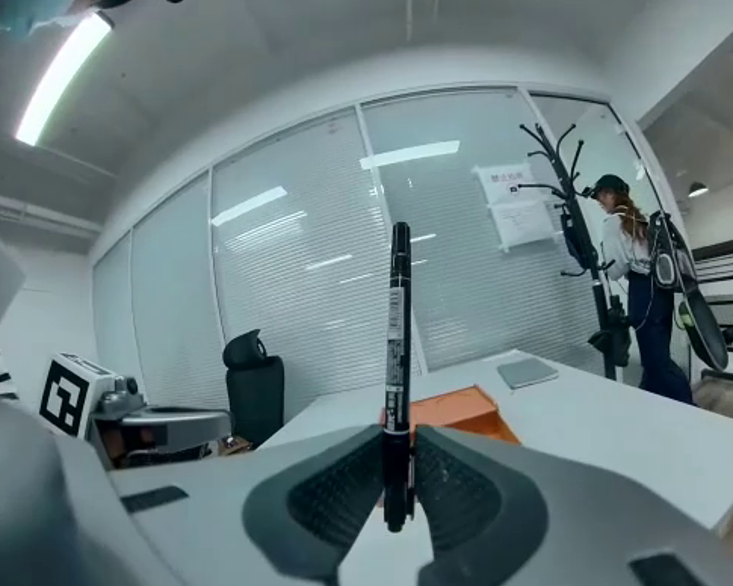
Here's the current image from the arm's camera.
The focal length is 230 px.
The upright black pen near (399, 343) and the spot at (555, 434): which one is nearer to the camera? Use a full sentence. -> Weighing the upright black pen near (399, 343) against the spot at (555, 434) for camera distance, the nearer is the upright black pen near (399, 343).
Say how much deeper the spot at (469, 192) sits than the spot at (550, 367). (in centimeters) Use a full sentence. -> The depth of the spot at (469, 192) exceeds that of the spot at (550, 367) by 54.0 cm.
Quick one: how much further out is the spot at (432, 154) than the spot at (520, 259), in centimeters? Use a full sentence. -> The extra depth of the spot at (432, 154) over the spot at (520, 259) is 15.5 cm.
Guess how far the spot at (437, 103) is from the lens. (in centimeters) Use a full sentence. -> The z-distance from the camera to the spot at (437, 103) is 120.1 cm.
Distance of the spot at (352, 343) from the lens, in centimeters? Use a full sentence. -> The spot at (352, 343) lies at roughly 114.1 cm from the camera.
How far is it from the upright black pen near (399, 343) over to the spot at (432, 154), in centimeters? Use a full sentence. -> As the crow flies, the upright black pen near (399, 343) to the spot at (432, 154) is 138.3 cm.
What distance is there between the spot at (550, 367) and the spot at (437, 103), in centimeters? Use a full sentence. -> Going straight from the spot at (550, 367) to the spot at (437, 103) covers 160.9 cm.
